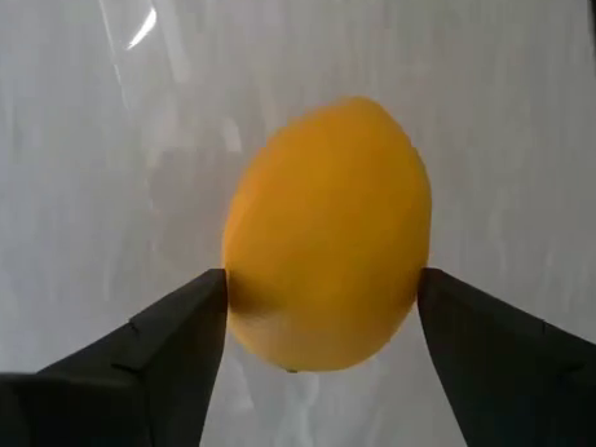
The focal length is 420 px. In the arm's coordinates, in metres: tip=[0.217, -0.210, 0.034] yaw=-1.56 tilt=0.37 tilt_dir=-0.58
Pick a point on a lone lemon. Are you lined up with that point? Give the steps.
Lone lemon: pixel (329, 251)
Going straight down, the gripper lands at: (328, 291)
Error right in the image ≈ -0.003 m
Error up in the image ≈ 0.011 m
Image right, in the arm's axes = (cos(yaw), sin(yaw)) = (cos(-1.56), sin(-1.56)) = (0.011, -1.000)
Image up, in the arm's axes = (-sin(yaw), cos(yaw)) = (1.000, 0.011)
Move = error right · image right + error up · image up = -0.003 · (0.011, -1.000) + 0.011 · (1.000, 0.011) = (0.011, 0.003) m
Target = tip + move = (0.217, -0.210) + (0.011, 0.003) = (0.228, -0.207) m
Length of the move = √(0.011² + 0.003²) = 0.011 m
Lined up (within 0.02 m)? 0.011 < 0.02, so yes
